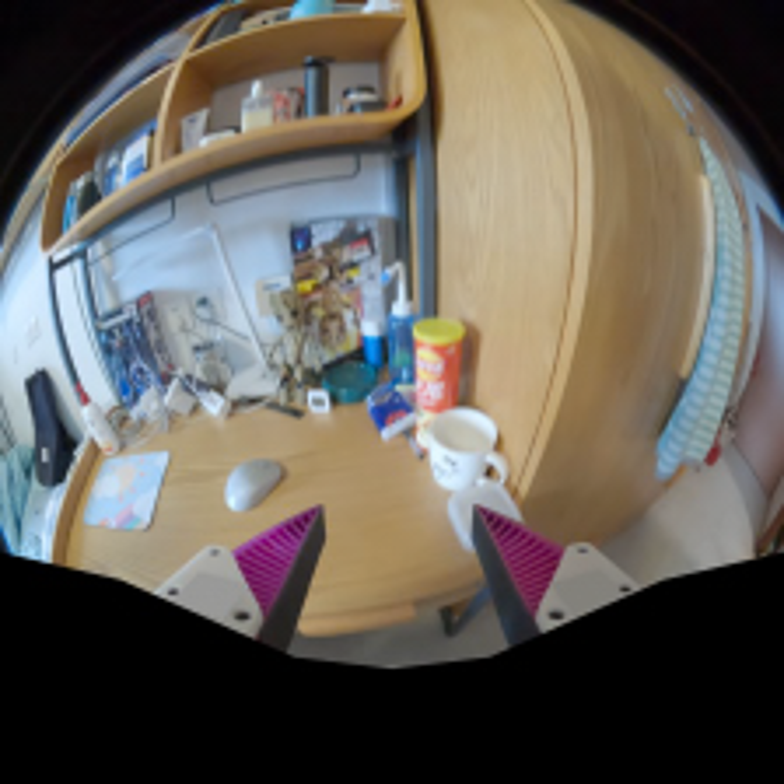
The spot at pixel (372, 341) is nine centimetres above the table.
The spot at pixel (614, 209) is forty-one centimetres above the table.
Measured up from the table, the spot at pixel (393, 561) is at zero centimetres.
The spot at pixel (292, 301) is twenty-one centimetres above the table.
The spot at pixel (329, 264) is twenty-six centimetres above the table.
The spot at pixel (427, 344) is twenty centimetres above the table.
